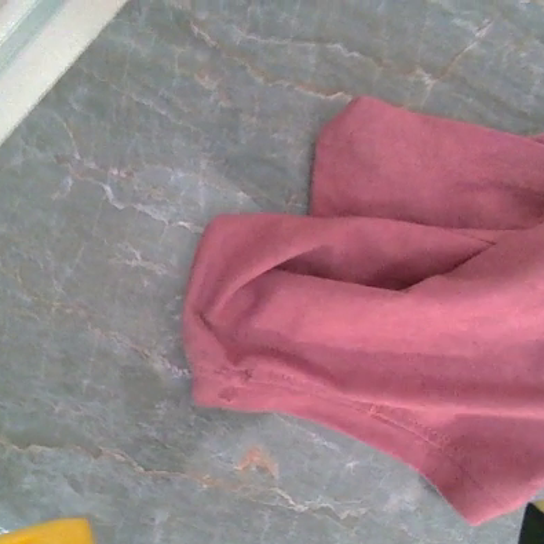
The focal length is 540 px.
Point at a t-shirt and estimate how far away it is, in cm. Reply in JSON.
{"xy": [482, 346], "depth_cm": 23.0}
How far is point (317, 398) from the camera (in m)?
0.246
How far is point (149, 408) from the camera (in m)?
0.240
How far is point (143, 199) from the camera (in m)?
0.236
